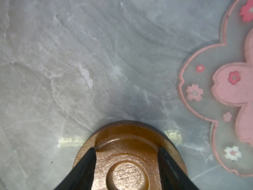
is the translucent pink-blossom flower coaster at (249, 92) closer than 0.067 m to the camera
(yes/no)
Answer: No
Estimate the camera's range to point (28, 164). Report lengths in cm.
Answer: Looks like 11.8 cm.
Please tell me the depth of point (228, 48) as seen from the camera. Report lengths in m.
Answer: Close to 0.094 m.
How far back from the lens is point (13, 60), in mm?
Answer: Around 111 mm.
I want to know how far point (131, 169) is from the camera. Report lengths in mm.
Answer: Maybe 102 mm.
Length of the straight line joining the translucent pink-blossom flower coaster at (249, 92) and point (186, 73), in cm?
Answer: It's about 5.7 cm.
